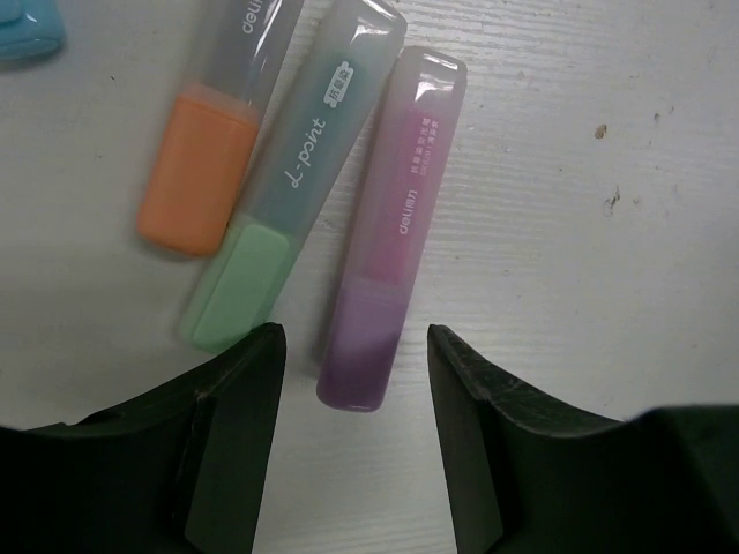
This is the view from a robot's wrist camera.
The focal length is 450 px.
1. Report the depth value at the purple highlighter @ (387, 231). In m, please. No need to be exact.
0.15 m
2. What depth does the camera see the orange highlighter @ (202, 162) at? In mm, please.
125 mm
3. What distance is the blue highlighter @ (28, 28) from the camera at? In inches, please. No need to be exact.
4 in
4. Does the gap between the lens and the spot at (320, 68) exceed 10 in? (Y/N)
N
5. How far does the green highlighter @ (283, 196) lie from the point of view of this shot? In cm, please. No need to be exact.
13 cm
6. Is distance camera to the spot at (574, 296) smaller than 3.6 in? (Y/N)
N
